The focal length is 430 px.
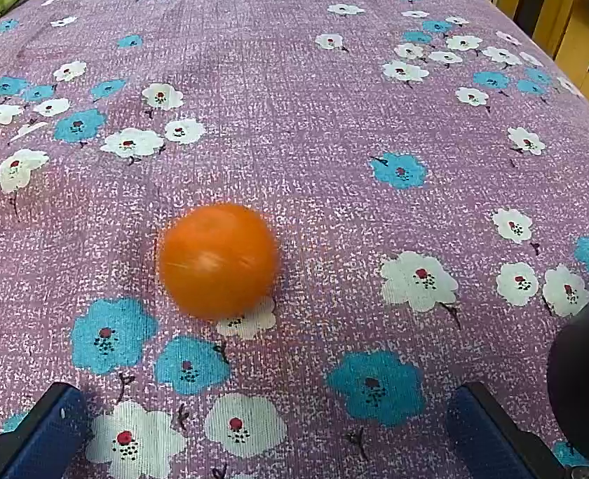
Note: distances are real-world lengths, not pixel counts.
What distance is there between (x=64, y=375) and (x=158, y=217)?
0.206ft

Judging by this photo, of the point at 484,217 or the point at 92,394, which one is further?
the point at 484,217

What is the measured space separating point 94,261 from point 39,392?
47 mm

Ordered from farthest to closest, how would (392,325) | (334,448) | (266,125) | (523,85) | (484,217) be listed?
(523,85), (266,125), (484,217), (392,325), (334,448)

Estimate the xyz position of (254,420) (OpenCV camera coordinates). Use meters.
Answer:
(-0.010, 0.048, 0.106)

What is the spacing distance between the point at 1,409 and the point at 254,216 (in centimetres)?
9.6

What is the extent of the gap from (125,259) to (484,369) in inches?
4.67

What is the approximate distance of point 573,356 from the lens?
4.23 inches

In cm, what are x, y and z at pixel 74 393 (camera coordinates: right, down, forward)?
(-5.7, 4.0, 9.7)

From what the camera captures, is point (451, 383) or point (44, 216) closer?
point (451, 383)

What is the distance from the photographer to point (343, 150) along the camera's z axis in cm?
17.7

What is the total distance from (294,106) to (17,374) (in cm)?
16.0

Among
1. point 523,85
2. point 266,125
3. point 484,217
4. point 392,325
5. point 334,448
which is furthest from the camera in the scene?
point 523,85

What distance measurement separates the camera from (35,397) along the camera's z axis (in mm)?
103

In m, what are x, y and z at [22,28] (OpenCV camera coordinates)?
(-0.218, -0.178, 0.271)

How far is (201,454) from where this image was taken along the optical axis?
0.100 metres

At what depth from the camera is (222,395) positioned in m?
0.110

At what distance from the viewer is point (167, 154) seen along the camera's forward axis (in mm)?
170

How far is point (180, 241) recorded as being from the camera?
0.113 meters

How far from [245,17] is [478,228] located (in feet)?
0.689

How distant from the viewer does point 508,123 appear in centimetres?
20.3

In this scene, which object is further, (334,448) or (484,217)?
(484,217)

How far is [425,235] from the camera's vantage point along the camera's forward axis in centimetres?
15.0
